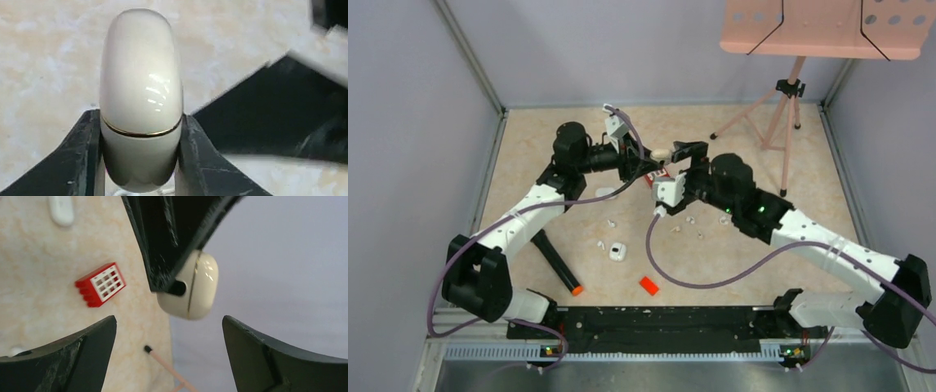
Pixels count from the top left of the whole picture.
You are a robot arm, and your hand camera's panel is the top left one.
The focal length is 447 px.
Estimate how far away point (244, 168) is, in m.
0.462
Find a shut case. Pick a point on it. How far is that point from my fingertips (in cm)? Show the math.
Where the fingertips would meet: pixel (139, 127), depth ≈ 14.9 cm
Shut case: pixel (139, 105), depth ≈ 11.2 cm
Forward = object depth - fingertip depth = 11.2 - 14.9 = -3.7 cm
Right of the fingertips ≈ 0.0 cm
Down from the fingertips ≈ -1.0 cm
Total distance = √(forward² + right² + down²) = √((-3.7)² + 0.0² + (-1.0)²) = 3.8 cm
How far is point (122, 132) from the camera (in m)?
0.111
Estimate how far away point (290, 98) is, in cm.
20.2
